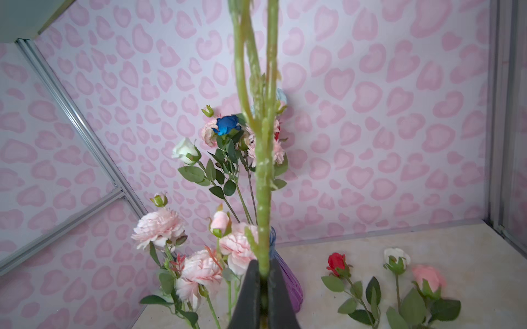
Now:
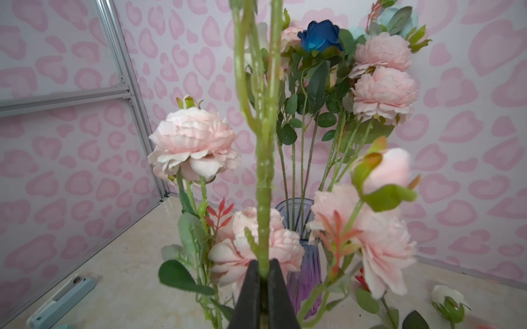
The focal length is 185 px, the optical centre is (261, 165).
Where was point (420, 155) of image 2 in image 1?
[336, 159]
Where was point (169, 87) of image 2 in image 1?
[151, 176]
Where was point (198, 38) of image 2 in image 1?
[160, 137]
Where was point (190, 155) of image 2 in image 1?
[150, 240]
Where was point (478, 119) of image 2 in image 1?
[355, 124]
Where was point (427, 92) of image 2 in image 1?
[316, 119]
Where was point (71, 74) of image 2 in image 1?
[78, 198]
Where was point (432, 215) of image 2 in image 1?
[368, 196]
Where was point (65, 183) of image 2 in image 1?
[91, 282]
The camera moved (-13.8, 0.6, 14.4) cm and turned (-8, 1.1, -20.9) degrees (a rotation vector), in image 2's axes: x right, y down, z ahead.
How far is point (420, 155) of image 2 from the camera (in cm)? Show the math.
Match in image 1: (336, 159)
Lens distortion: small
With the camera's turn undone = (336, 159) rotated by (8, -1.1, 20.9) degrees = (334, 160)
Disparity in x = 334 - 420 = -86 px
Pixels from centre = 334 - 261 = 73 px
Depth = (focal length · move right - pixels from centre · move ahead) / disparity = (185 · (-13.8) - 73 · 14.4) / (-86) = (-2553 - 1051.2) / (-86) = -3604.2 / (-86) = 41.9 cm
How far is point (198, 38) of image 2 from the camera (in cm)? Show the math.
Match in image 1: (160, 137)
Lens distortion: small, but non-square pixels can throw off triangulation
Estimated depth ≈ 50.0 cm
